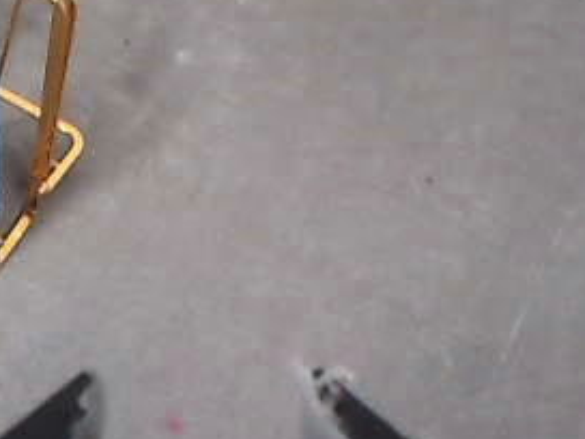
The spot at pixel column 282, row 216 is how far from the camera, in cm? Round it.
That's 60 cm.
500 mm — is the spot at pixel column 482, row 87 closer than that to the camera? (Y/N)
N
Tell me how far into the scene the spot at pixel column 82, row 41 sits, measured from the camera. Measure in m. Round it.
It's 0.63 m away.
